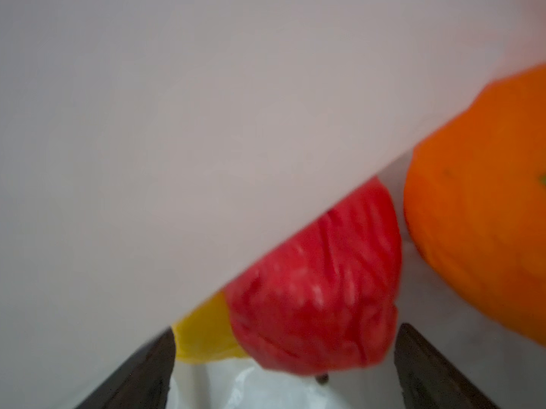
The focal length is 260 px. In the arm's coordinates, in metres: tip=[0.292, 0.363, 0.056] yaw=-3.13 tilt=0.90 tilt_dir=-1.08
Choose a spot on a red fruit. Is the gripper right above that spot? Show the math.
Red fruit: pixel (321, 294)
Where the gripper would land: (283, 337)
Gap right in the image ~ 0.025 m
Gap up in the image ~ 0.016 m
Image right, in the arm's axes = (cos(yaw), sin(yaw)) = (cos(-3.13), sin(-3.13)) = (-1.000, -0.012)
Image up, in the arm's axes = (-sin(yaw), cos(yaw)) = (0.012, -1.000)
Move = gap right * image right + gap up * image up = 0.025 * (-1.000, -0.012) + 0.016 * (0.012, -1.000) = (-0.025, -0.016) m
New position = tip + move = (0.292, 0.363) + (-0.025, -0.016) = (0.267, 0.347) m
Length of the move = sqrt((-0.025)**2 + (-0.016)**2) = 0.030 m
Lined up (within 0.02 m)? 0.030 >= 0.02, so no
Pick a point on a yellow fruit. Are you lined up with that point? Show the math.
Yellow fruit: pixel (203, 333)
Where the gripper would land: (283, 337)
Gap right in the image ~ -0.039 m
Gap up in the image ~ -0.002 m
Image right, in the arm's axes = (cos(yaw), sin(yaw)) = (cos(-3.13), sin(-3.13)) = (-1.000, -0.012)
Image up, in the arm's axes = (-sin(yaw), cos(yaw)) = (0.012, -1.000)
Move = gap right * image right + gap up * image up = -0.039 * (-1.000, -0.012) + (-0.002) * (0.012, -1.000) = (0.039, 0.002) m
New position = tip + move = (0.292, 0.363) + (0.039, 0.002) = (0.331, 0.365) m
Length of the move = sqrt(0.039**2 + 0.002**2) = 0.039 m
Lined up (within 0.02 m)? 0.039 >= 0.02, so no
